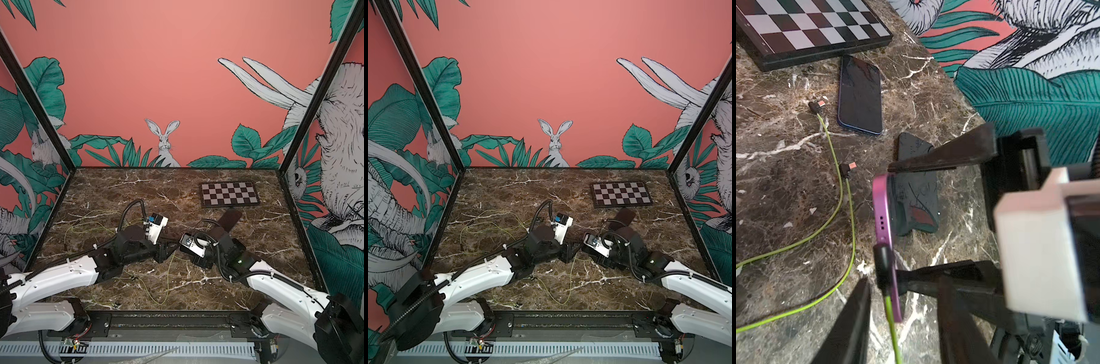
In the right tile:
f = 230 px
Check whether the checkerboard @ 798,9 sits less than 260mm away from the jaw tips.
Nope

